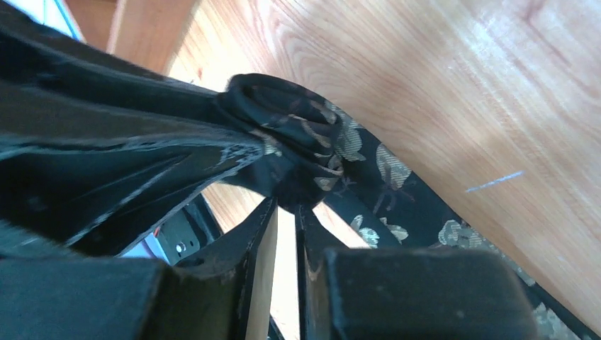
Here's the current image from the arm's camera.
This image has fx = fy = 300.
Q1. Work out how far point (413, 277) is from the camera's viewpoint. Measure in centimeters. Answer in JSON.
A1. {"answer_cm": 3.2}

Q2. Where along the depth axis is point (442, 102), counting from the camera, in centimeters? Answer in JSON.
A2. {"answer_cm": 13.3}

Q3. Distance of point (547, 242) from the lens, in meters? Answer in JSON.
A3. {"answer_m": 0.122}

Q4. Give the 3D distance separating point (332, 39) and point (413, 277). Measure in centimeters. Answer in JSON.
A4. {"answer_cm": 15.0}

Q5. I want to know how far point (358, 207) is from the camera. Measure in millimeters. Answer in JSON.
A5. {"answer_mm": 150}

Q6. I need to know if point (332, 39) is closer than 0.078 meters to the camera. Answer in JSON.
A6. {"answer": false}

